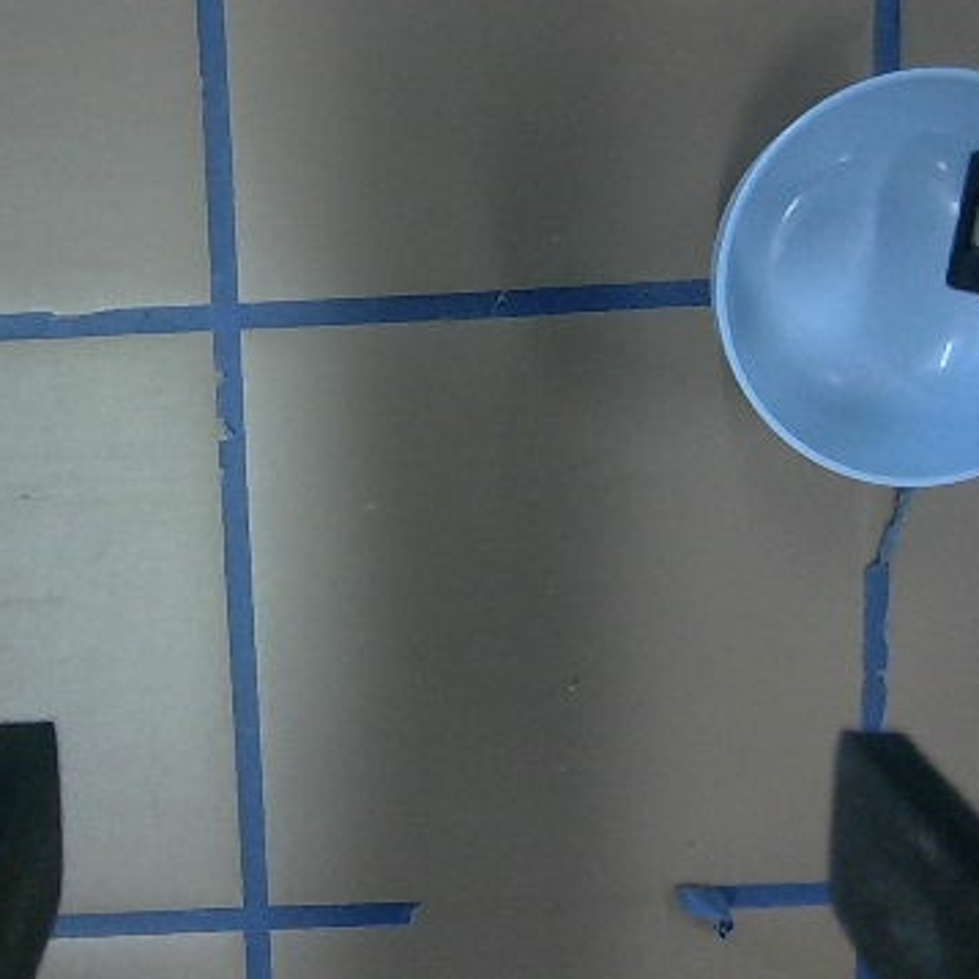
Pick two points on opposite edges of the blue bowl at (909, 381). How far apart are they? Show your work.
Physical size: about 13.3 cm
Opposite edges: (876, 78), (908, 484)
Apparent size = sqrt((908 - 876)^2 + (484 - 78)^2) = 407 px
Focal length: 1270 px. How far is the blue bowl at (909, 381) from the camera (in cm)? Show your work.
Depth = focal length * physical size / apparent size = 1270 * 13.3 / 407 = 41.5 cm
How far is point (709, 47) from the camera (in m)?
0.46
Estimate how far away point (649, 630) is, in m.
0.48
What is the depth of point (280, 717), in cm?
49.2
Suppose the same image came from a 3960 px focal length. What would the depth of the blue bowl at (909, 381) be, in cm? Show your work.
Depth = focal length * physical size / apparent size = 3960 * 13.3 / 407 = 129.4 cm
